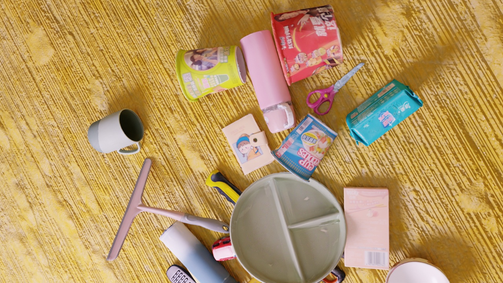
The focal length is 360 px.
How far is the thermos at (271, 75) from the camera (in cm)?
71.6
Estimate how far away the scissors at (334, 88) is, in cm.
71.0
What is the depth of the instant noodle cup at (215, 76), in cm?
74.4
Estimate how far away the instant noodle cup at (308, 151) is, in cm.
70.9
